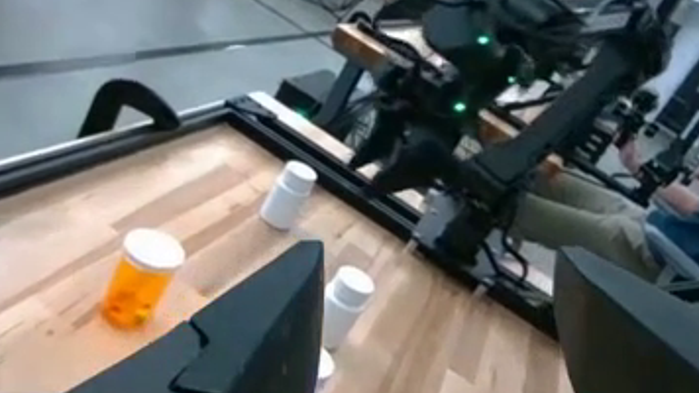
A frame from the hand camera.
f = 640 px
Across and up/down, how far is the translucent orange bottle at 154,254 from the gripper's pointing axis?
The alignment correction needed for the translucent orange bottle at 154,254 in the gripper frame is 18.6 centimetres left and 16.3 centimetres down.
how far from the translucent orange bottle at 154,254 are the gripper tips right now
Around 40.5 centimetres to the translucent orange bottle at 154,254.
